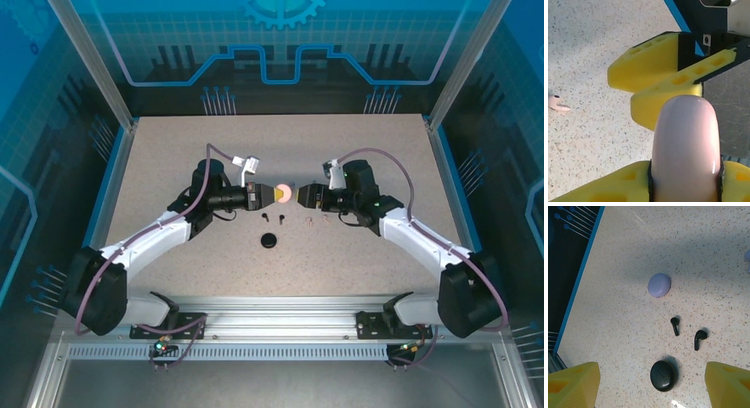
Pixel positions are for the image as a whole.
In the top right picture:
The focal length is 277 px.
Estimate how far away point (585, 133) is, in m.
0.338
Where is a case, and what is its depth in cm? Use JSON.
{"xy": [685, 141], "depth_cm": 7.6}
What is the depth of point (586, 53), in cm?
39.3
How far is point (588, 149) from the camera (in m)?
0.333
